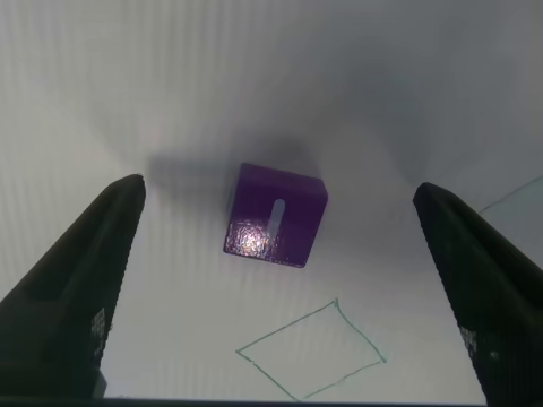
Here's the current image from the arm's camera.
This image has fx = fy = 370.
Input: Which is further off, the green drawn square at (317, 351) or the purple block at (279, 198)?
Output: the green drawn square
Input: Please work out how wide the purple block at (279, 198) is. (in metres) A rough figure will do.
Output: 0.03 metres
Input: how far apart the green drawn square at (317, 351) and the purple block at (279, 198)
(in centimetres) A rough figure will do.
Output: 9 centimetres
